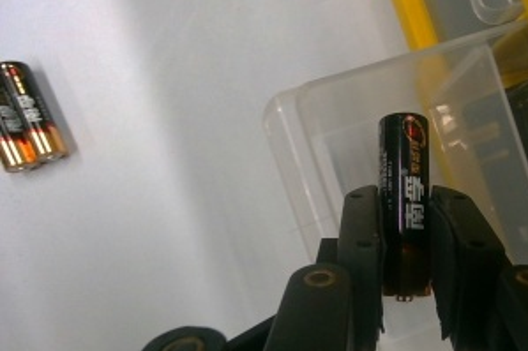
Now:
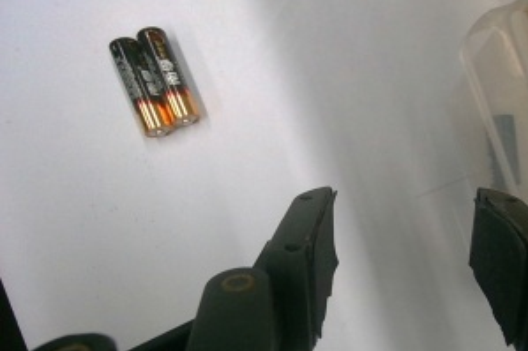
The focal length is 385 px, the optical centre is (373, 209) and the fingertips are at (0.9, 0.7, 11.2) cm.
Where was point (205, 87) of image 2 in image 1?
[75, 120]
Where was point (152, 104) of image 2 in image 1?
[13, 141]
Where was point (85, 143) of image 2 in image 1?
out of view
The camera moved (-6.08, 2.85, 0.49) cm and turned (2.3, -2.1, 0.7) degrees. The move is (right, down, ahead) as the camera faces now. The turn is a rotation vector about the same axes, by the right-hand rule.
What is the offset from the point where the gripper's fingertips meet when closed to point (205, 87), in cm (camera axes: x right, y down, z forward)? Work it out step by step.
Same point in image 1: (75, 120)
Lens distortion: small
Without the rotation = (75, 120) rotated by (-2.3, 2.1, -0.7) degrees = (98, 142)
Disparity in x = 98 − 205 = -107 px
Pixels from centre = 98 − 373 = -275 px
Depth = (focal length × move right − pixels from centre × move ahead) / disparity = (385 × (-6.08) − (-275) × 0.49) / (-107) = (-2340.8 − (-134.75)) / (-107) = -2206.05 / (-107) = 20.6 cm
Right of the camera = (x − centre x) × depth / focal length = (205 − 373) × 20.6 / 385 = -9.0 cm
Down from the camera = (y − centre y) × depth / focal length = (87 − 209) × 20.6 / 385 = -6.5 cm
Offset = (right, down, depth) − fingertips = (-9.0, -6.5, 20.6) − (0.9, 0.7, 11.2) = (-9.9, -7.2, 9.4) cm
Between the fingers? no
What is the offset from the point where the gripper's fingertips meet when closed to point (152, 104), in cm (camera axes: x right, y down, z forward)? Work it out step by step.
Same point in image 1: (13, 141)
Lens distortion: small
Without the rotation = (13, 141) rotated by (-2.3, 2.1, -0.7) degrees = (40, 163)
Disparity in x = 40 − 152 = -112 px
Pixels from centre = 40 − 373 = -333 px
Depth = (focal length × move right − pixels from centre × move ahead) / disparity = (385 × (-6.08) − (-333) × 0.49) / (-112) = (-2340.8 − (-163.17)) / (-112) = -2177.63 / (-112) = 19.4 cm
Right of the camera = (x − centre x) × depth / focal length = (152 − 373) × 19.4 / 385 = -11.1 cm
Down from the camera = (y − centre y) × depth / focal length = (104 − 209) × 19.4 / 385 = -5.3 cm
Offset = (right, down, depth) − fingertips = (-11.1, -5.3, 19.4) − (0.9, 0.7, 11.2) = (-12.0, -6.0, 8.2) cm
Between the fingers? no
